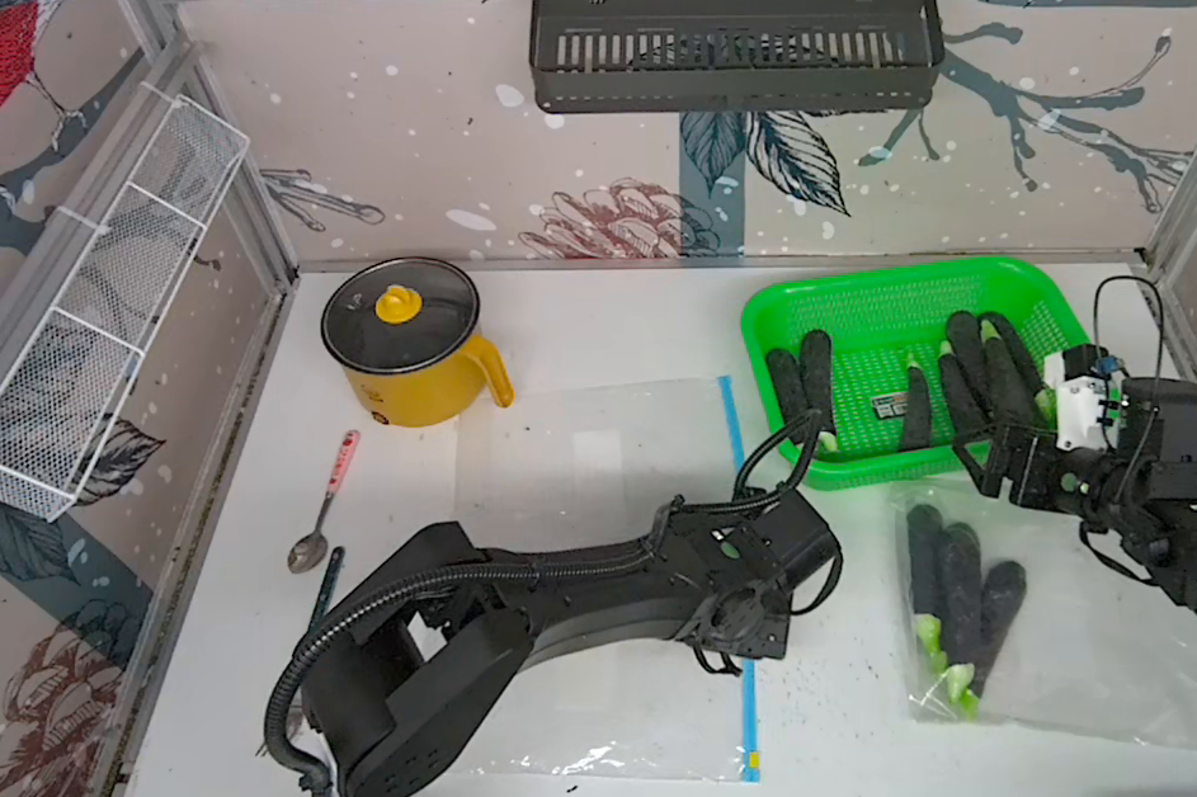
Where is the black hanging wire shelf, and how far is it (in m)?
(668, 46), 1.083 m
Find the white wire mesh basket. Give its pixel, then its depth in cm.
(60, 388), 82.8 cm
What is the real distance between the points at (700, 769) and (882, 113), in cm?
74.9
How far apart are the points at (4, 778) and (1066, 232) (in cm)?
129.5
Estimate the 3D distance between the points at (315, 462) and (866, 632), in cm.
62.5
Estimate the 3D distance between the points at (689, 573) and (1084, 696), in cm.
44.9
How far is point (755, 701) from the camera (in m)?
0.867
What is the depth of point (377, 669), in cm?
48.5
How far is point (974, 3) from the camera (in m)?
1.006
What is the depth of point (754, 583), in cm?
66.9
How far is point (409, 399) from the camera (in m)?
1.028
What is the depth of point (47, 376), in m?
0.826
